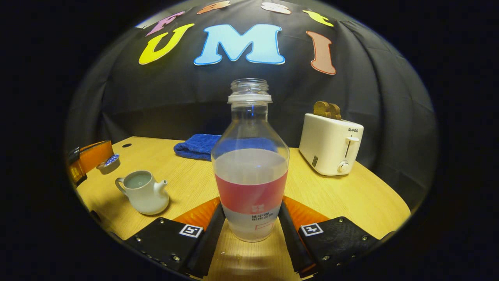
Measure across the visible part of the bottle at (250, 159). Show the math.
Actual size ~ 5.3 cm
Opposite edges: (213, 168), (289, 151)
Size in the image = sqrt((289 - 213)**2 + (168 - 151)**2) = 78 px
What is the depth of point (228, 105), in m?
0.42
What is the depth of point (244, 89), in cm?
7.0
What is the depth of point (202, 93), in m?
0.40
